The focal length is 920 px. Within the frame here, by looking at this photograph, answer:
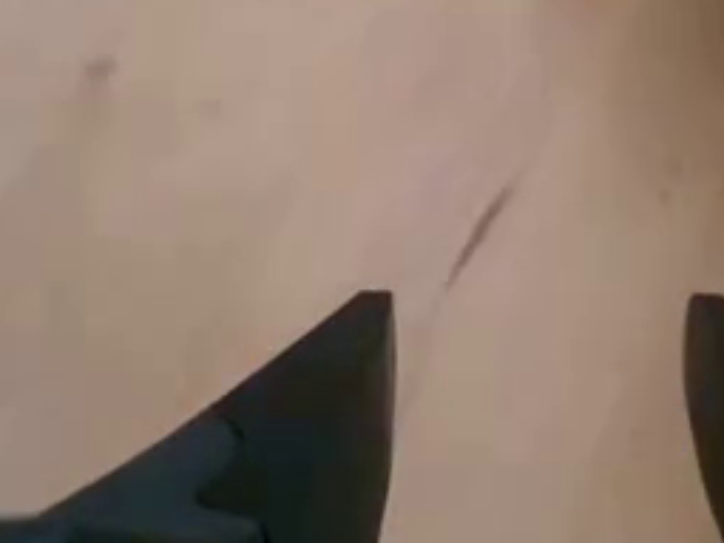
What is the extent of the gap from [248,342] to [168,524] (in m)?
0.138

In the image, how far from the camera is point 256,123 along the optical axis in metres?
0.202

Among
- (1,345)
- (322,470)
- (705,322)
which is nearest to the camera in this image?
(322,470)

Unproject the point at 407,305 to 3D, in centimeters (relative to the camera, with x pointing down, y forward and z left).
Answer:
(0.7, 20.6, -1.1)

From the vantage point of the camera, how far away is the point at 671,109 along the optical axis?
225mm

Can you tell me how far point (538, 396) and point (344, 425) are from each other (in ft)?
0.456

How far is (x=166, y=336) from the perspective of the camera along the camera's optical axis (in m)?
0.194

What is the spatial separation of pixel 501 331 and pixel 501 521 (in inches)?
1.66

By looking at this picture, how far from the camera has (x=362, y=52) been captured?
20.8cm

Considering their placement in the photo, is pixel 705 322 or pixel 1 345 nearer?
pixel 705 322

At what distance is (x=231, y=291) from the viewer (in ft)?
0.649

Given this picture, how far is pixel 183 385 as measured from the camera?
7.63 inches

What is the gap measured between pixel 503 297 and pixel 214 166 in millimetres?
72

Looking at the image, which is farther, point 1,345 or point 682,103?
point 682,103

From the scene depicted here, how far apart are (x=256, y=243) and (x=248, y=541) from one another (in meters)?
0.144

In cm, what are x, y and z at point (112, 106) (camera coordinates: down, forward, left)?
(-3.5, 19.5, 5.2)

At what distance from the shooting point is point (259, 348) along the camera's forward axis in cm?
19.8

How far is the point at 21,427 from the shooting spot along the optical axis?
0.187 meters

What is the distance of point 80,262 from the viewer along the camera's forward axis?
0.191m

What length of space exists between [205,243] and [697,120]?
0.126 meters

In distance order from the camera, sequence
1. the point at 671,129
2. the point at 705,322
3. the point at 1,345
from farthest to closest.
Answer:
the point at 671,129, the point at 1,345, the point at 705,322

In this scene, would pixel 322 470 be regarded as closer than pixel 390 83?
Yes

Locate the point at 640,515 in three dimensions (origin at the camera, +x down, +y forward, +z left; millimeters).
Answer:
(57, 214, -66)
